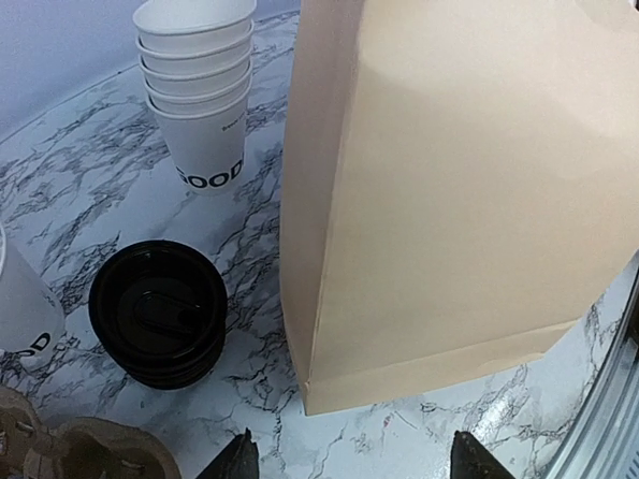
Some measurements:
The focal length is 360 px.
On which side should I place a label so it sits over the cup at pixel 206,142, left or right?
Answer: left
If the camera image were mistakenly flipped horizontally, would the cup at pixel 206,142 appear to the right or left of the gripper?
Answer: right
